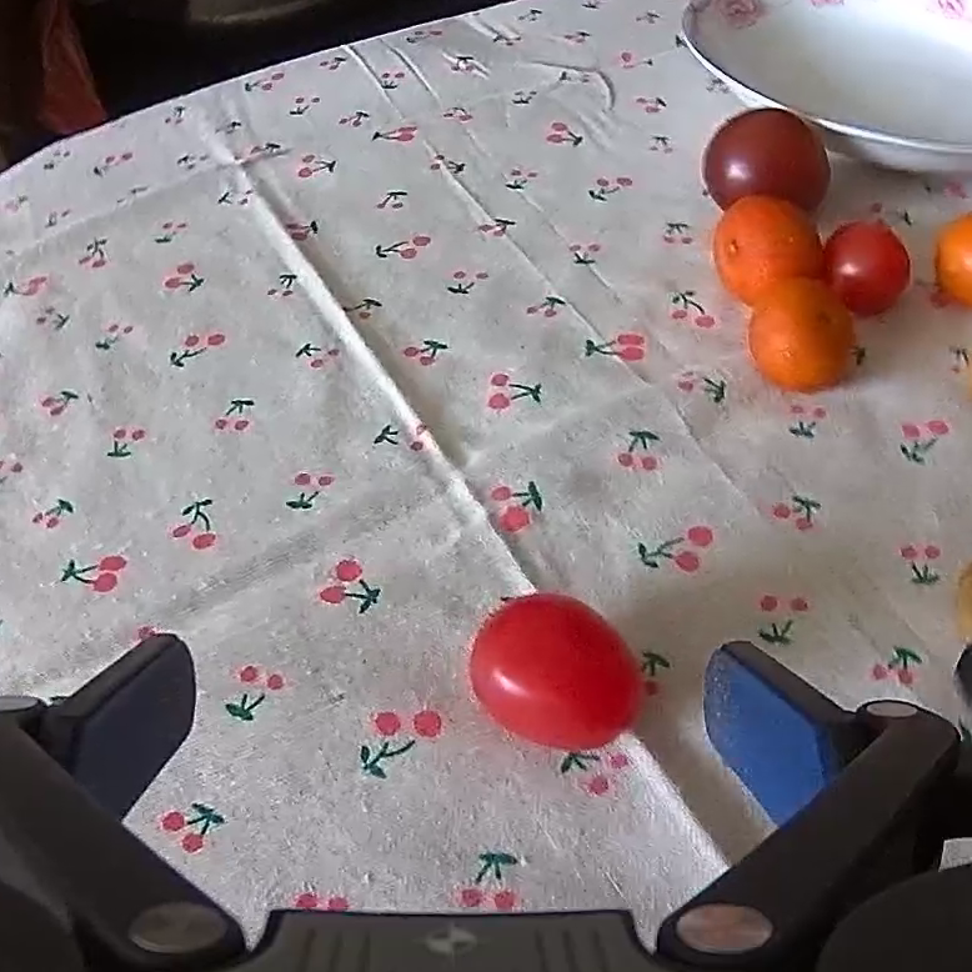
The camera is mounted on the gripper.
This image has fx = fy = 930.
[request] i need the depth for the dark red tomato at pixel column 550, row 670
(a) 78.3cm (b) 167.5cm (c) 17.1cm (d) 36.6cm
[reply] (c) 17.1cm
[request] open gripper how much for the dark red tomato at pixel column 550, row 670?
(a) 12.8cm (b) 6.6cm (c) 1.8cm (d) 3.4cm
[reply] (d) 3.4cm
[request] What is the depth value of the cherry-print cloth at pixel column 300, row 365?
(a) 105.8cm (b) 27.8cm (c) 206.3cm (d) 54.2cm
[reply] (b) 27.8cm
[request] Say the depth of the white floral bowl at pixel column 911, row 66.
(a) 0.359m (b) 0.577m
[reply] (a) 0.359m
